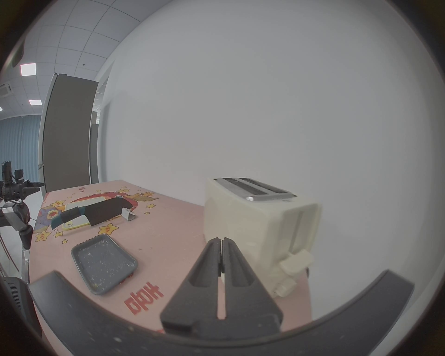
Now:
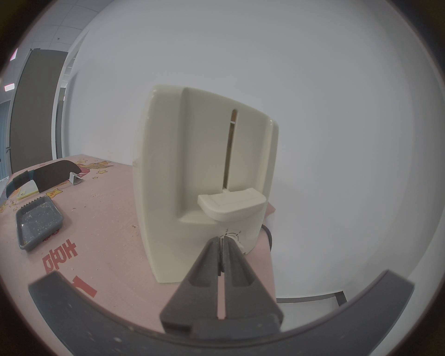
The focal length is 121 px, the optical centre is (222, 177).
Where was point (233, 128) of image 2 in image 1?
[299, 220]
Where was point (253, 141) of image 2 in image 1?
[307, 223]
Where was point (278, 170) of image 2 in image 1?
hidden
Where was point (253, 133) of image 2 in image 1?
[308, 219]
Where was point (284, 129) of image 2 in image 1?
[318, 172]
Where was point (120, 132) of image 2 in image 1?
[164, 168]
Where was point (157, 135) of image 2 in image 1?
[269, 242]
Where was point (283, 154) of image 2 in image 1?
[317, 193]
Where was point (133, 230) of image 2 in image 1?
hidden
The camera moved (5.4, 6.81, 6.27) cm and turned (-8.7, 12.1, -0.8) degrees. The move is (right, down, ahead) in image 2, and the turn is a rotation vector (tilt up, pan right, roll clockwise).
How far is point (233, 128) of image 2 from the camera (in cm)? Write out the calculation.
In image 1: (299, 220)
Lens distortion: too large to triangulate
Estimated depth ≈ 8.4 cm
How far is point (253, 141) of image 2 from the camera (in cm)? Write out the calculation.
In image 1: (307, 223)
Lens distortion: too large to triangulate
Estimated depth ≈ 9.5 cm
